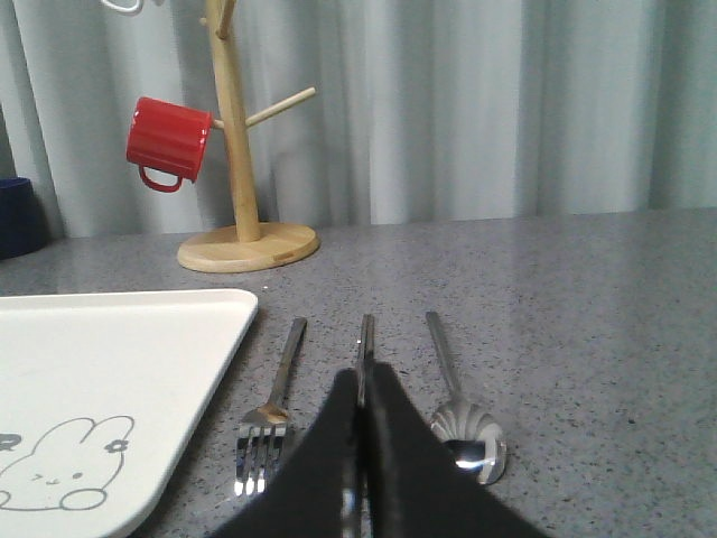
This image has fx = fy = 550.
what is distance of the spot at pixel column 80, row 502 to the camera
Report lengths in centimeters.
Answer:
approximately 25.0 centimeters
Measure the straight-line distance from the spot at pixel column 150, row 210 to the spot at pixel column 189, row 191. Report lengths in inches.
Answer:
approximately 2.5 inches
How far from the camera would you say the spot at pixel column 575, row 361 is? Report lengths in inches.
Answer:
approximately 13.6 inches
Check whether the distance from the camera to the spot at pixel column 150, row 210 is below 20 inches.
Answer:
no
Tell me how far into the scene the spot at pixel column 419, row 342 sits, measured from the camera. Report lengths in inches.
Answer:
approximately 15.0 inches
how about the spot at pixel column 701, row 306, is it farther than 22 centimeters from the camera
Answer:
yes
